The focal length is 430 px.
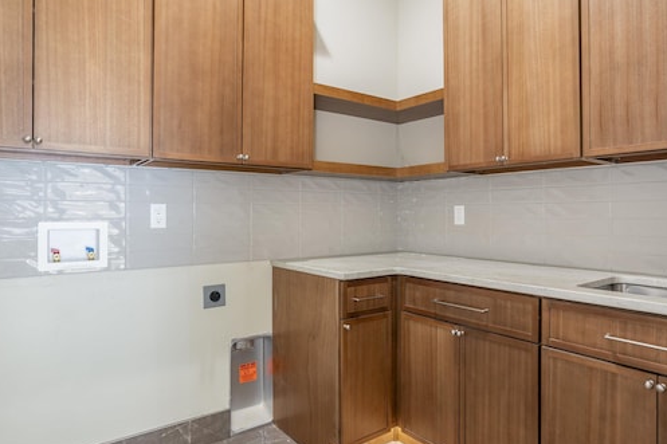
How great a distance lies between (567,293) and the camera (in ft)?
4.70

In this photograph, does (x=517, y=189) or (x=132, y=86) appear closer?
(x=132, y=86)

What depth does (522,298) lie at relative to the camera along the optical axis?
5.14 ft

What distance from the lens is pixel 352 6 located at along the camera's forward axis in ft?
8.28

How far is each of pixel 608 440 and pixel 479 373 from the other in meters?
0.47

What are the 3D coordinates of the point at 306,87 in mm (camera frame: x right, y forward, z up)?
(-135, 2178, 679)

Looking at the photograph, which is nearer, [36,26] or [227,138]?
[36,26]

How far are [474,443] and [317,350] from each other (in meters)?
0.77

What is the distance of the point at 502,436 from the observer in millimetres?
1634

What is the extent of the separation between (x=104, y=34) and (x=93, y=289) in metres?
1.05

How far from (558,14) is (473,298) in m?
1.20

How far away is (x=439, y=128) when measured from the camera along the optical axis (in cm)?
259

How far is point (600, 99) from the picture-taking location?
1.62 meters

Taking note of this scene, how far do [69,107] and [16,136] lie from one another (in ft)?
0.64

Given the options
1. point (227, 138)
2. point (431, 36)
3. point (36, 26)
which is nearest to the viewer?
point (36, 26)

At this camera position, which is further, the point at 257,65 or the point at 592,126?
the point at 257,65

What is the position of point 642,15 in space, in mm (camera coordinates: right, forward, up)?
(1094, 1507, 732)

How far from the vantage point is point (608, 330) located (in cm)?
134

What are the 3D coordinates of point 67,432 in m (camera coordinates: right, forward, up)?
(-1.13, 1.85, -0.90)

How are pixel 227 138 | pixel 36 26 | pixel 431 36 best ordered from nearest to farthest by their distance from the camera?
pixel 36 26 < pixel 227 138 < pixel 431 36

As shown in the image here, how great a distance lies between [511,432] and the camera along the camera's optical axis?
160 centimetres

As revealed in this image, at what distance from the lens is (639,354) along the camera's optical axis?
1.28 metres

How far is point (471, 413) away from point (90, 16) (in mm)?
2144
